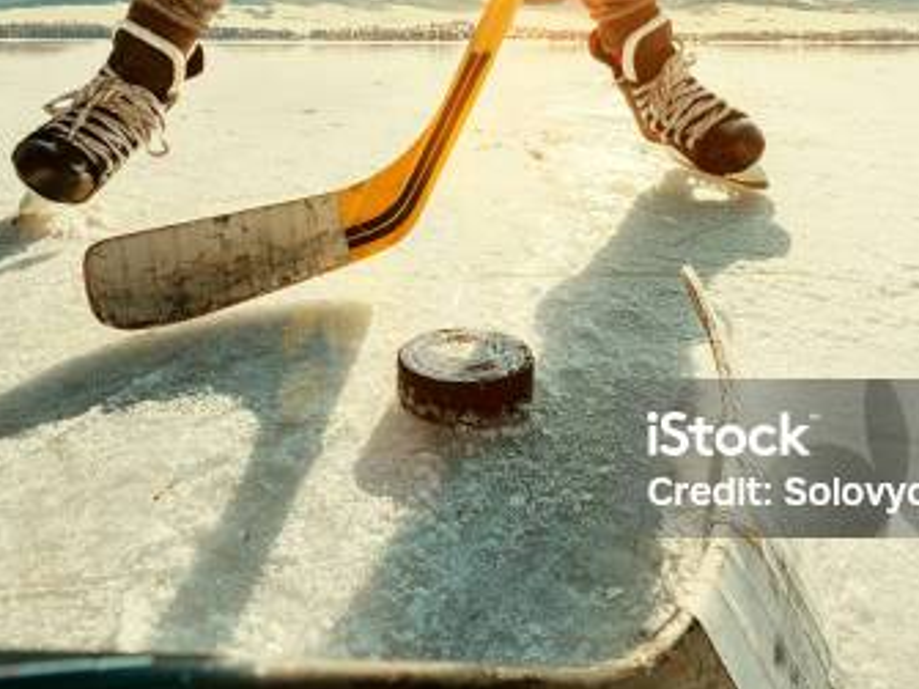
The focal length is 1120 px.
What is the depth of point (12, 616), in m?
0.568
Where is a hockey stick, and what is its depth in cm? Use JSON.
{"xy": [333, 215], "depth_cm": 96.1}
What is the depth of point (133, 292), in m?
0.887
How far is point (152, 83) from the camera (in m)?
1.252
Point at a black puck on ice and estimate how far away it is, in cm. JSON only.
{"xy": [464, 377], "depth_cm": 73.5}
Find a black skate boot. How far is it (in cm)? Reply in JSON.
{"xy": [108, 116], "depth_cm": 120.3}
